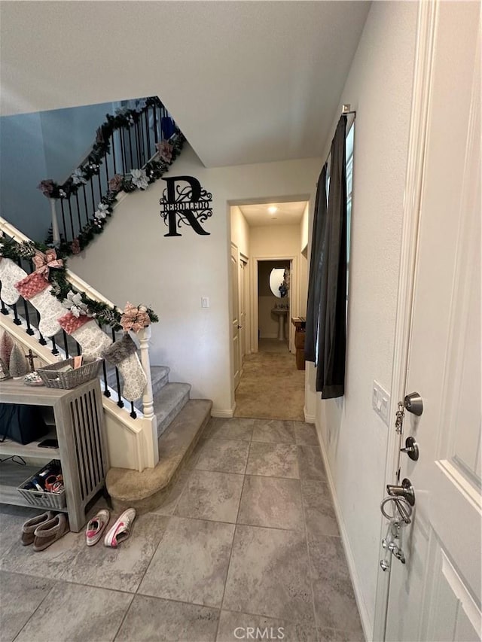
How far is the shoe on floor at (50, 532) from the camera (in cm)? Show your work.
Opposite edges: (33, 547), (68, 522)
Physical size ≈ 26.0 cm
Size in pixels = √((68 − 33)² + (547 − 522)²) = 43 px
Focal length ≈ 250 px
Distance = focal length × physical size / size in pixels = 250 × 26.0 / 43 = 151.2 cm
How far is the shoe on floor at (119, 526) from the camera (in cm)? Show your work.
Opposite edges: (135, 510), (106, 547)
Physical size ≈ 28.2 cm
Size in pixels = √((135 − 106)² + (547 − 510)²) = 47 px
Distance = focal length × physical size / size in pixels = 250 × 28.2 / 47 = 150.0 cm
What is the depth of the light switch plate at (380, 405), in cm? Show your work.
Opposite edges: (373, 381), (387, 425)
Physical size ≈ 17.6 cm
Size in pixels = √((387 − 373)² + (425 − 381)²) = 46 px
Distance = focal length × physical size / size in pixels = 250 × 17.6 / 46 = 95.7 cm
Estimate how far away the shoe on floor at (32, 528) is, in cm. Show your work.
Opposite edges: (49, 511), (23, 545)
Physical size ≈ 26.2 cm
Size in pixels = √((49 − 23)² + (545 − 511)²) = 43 px
Distance = focal length × physical size / size in pixels = 250 × 26.2 / 43 = 152.3 cm
